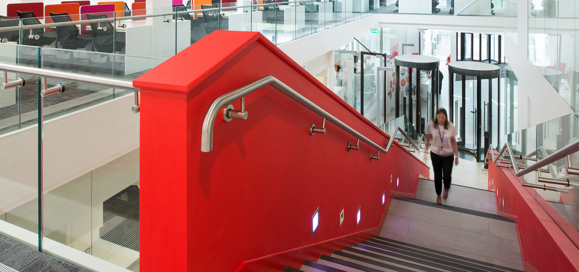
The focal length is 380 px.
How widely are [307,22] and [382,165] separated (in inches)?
235

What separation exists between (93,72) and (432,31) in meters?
23.7

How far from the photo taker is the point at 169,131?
128 centimetres

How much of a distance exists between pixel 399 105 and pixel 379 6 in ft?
19.1

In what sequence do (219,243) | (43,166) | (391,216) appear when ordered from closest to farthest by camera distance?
(219,243), (43,166), (391,216)

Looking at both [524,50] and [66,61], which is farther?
[524,50]

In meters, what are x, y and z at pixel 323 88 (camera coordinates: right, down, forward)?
(0.22, -0.30, 2.45)

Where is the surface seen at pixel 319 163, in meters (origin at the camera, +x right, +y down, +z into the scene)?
(0.21, 0.19, 2.62)

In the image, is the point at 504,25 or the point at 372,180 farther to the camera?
the point at 504,25

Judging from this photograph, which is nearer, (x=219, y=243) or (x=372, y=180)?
(x=219, y=243)

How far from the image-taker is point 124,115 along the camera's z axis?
162cm

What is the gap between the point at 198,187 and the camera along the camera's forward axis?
1353mm

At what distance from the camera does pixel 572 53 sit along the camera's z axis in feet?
15.0

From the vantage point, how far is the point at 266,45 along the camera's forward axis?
1734 mm

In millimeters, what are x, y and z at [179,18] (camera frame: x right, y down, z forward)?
(-1787, -1905, 6270)

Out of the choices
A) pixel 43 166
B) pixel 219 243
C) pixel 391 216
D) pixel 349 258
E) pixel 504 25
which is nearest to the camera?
pixel 219 243

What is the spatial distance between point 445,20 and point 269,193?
1501 centimetres

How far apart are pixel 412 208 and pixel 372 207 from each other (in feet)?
4.27

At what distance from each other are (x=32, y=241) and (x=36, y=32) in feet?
12.9

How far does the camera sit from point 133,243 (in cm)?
154

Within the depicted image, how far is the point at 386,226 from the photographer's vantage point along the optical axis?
522cm

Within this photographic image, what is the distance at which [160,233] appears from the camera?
134 centimetres

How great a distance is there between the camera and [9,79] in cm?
212
